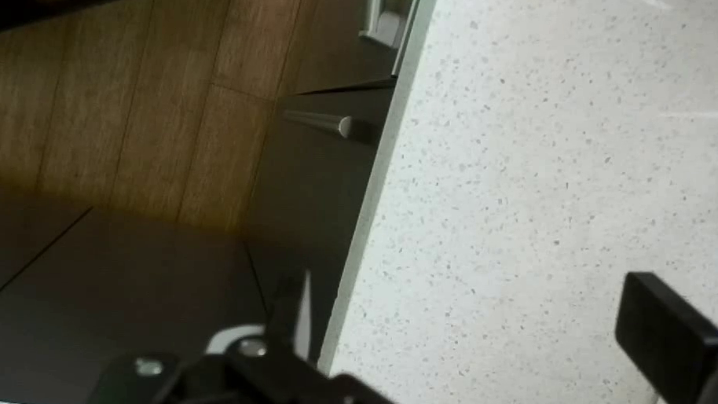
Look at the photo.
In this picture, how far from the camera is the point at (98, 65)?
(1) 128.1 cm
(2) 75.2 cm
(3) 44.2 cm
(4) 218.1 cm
1
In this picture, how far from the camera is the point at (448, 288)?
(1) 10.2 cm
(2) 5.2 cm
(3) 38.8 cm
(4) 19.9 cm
3
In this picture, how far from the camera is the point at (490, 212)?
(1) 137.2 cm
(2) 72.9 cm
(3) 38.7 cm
3
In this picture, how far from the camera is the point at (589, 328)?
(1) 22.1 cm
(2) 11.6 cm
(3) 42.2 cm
3
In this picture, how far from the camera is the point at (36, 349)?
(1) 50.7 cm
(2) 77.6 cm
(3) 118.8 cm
1
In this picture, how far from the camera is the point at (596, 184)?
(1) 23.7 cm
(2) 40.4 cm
2
